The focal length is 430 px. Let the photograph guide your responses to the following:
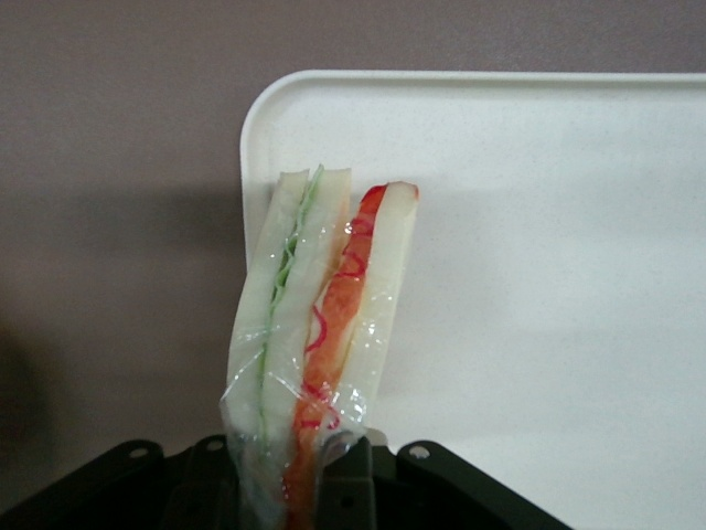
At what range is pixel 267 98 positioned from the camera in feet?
0.634

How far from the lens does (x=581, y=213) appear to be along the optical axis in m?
0.210

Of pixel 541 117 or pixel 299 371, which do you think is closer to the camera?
pixel 299 371

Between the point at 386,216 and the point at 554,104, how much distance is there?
0.361 feet

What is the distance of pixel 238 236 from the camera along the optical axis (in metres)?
0.219

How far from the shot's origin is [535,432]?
9.48 inches

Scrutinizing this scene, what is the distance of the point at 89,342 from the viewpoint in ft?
0.778

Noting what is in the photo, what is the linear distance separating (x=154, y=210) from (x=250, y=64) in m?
0.086

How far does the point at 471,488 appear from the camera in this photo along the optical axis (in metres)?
0.097

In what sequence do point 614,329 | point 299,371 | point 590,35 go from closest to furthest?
point 299,371 < point 590,35 < point 614,329

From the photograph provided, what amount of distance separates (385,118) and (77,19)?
148 mm

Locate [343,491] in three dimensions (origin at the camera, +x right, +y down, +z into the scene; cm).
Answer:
(-0.3, 4.6, 8.9)

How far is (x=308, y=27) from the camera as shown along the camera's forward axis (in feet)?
0.635

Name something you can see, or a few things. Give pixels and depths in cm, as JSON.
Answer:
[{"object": "sandwich", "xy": [320, 331], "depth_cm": 12.7}]

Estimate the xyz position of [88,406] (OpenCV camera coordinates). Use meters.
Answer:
(-0.156, 0.079, 0.248)

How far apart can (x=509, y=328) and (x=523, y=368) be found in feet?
0.082

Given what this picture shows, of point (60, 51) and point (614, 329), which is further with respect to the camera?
point (614, 329)

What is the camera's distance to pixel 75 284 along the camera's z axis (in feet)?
0.749
